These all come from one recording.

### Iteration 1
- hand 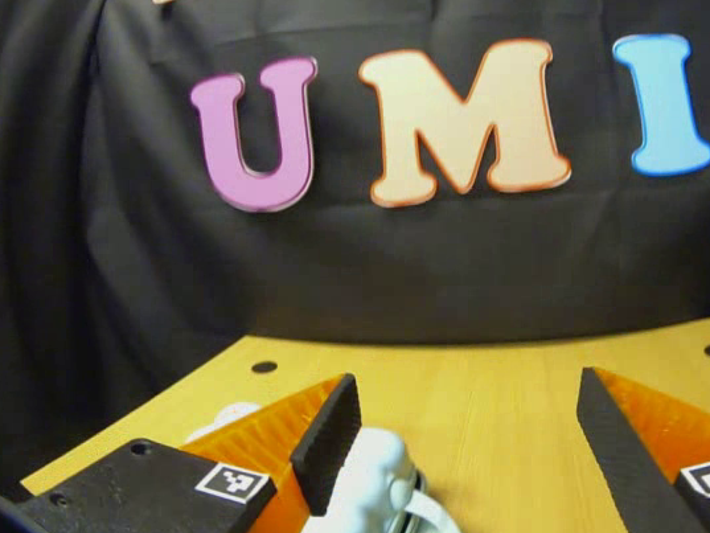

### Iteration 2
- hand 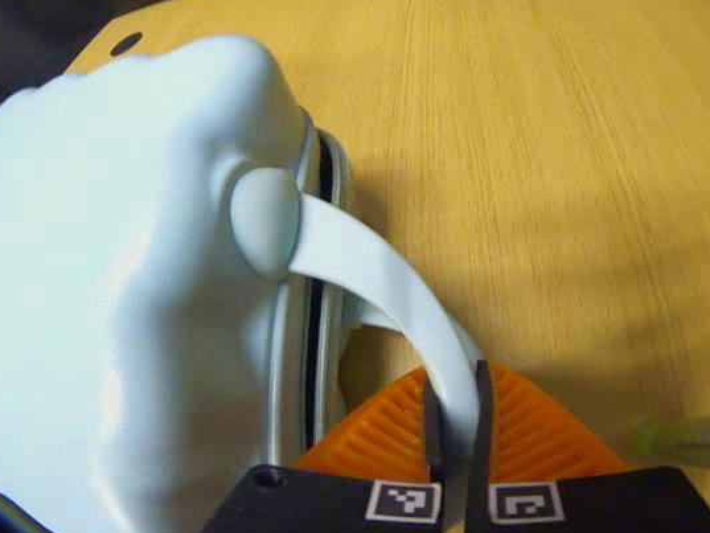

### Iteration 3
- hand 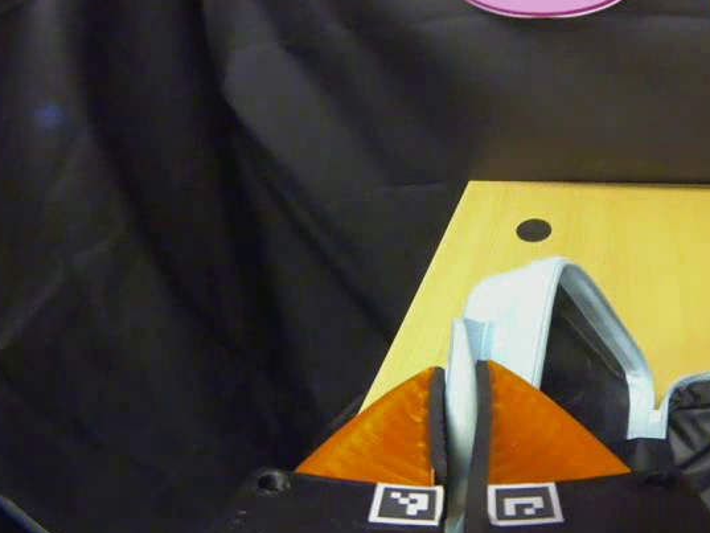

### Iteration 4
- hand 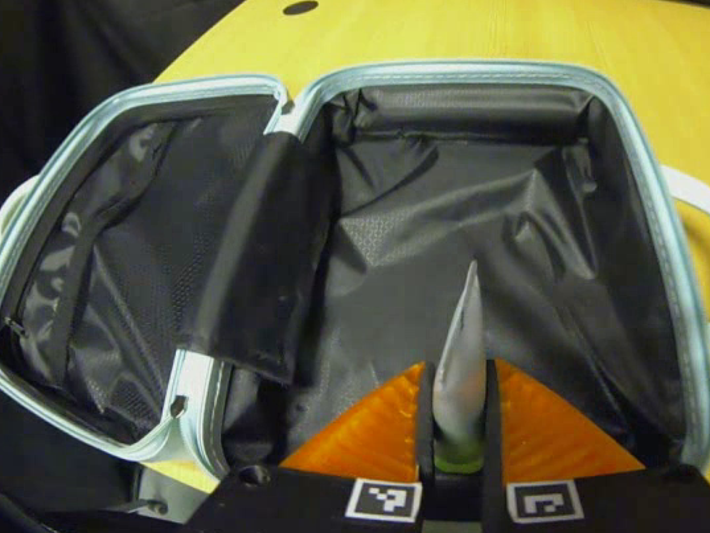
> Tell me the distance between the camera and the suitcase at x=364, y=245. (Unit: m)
Roughly 0.278 m.
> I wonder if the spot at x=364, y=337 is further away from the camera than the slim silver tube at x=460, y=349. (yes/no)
Yes.
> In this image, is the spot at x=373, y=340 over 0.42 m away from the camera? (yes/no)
No.
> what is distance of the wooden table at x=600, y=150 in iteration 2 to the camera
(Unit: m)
Somewhere near 0.217 m.
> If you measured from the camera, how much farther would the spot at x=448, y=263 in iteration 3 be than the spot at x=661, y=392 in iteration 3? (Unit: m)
The gap is 0.259 m.
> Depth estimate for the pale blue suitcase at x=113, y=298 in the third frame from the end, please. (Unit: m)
Depth: 0.111 m.
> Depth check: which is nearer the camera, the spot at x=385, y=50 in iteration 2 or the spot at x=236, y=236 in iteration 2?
The spot at x=236, y=236 in iteration 2 is closer.
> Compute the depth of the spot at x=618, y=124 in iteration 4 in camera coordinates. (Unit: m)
Its depth is about 0.212 m.
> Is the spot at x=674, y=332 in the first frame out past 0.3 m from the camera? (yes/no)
Yes.
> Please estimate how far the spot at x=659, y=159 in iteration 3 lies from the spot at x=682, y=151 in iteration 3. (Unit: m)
Straight line: 0.043 m.
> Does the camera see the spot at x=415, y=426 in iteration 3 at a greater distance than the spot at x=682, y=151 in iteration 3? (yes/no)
No.
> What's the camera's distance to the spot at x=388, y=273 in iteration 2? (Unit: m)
Somewhere near 0.135 m.
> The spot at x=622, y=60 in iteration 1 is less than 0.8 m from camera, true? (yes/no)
Yes.
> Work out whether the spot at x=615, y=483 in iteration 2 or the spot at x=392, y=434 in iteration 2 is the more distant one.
The spot at x=392, y=434 in iteration 2 is the more distant one.
